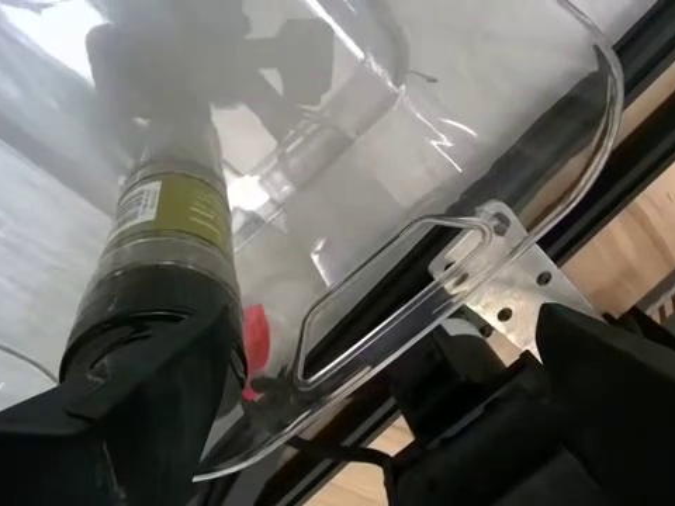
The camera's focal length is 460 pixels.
(1) In terms of distance from the camera, does the black-lidded jar @ (163, 267) exceed the point at (429, 256)?
Solution: no
(2) Range to the point at (488, 186)?
Solution: The camera is separated from the point at (488, 186) by 0.240 meters.
(3) What's the depth to the point at (146, 82)?
Solution: The distance from the camera to the point at (146, 82) is 0.182 meters.
(4) Tell me how far into the scene the point at (618, 356) sits, measured from the camera.
Solution: The camera's distance to the point at (618, 356) comes out to 0.078 meters.
(5) Is it the point at (373, 295) or the point at (585, 322) that's closer to the camera?
Solution: In this photo, of the point at (373, 295) and the point at (585, 322), the one closer to the camera is the point at (585, 322).
(6) how far apart the black-lidded jar @ (163, 267) and the point at (373, 295)
Solution: The direct distance between the black-lidded jar @ (163, 267) and the point at (373, 295) works out to 0.150 meters.
